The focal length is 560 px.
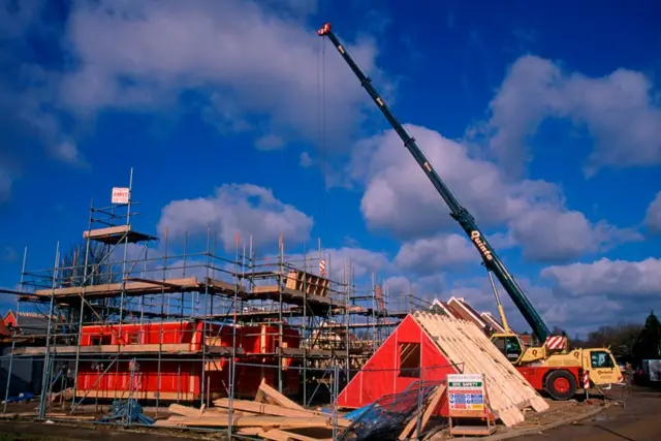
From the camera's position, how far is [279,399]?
64.0 feet

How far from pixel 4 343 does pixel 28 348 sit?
9.28 metres

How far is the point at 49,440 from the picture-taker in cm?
1512

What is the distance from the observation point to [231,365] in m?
16.8

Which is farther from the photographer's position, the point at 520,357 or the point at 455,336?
the point at 520,357

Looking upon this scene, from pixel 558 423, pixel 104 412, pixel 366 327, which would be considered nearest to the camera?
pixel 558 423

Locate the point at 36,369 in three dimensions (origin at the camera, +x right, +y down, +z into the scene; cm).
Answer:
(-1764, 893, 3369)

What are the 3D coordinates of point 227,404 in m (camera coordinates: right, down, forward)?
(-3.57, 6.39, 19.50)

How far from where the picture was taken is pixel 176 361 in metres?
23.4

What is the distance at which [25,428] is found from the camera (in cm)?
1827

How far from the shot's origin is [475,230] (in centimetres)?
2962

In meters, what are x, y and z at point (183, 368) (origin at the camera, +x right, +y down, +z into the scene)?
(-6.06, 6.08, 23.11)

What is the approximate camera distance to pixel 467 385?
1656cm

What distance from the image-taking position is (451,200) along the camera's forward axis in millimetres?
30172

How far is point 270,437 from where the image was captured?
14539mm

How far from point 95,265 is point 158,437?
1025cm

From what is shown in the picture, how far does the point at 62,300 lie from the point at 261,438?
48.6 ft

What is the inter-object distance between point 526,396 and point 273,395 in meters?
10.3

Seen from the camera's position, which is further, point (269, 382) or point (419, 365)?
point (269, 382)

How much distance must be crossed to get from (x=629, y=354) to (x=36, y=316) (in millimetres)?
75037

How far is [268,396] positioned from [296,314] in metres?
8.36

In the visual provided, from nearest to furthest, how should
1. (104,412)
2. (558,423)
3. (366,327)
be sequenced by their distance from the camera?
1. (558,423)
2. (104,412)
3. (366,327)

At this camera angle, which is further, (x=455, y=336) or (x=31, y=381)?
(x=31, y=381)
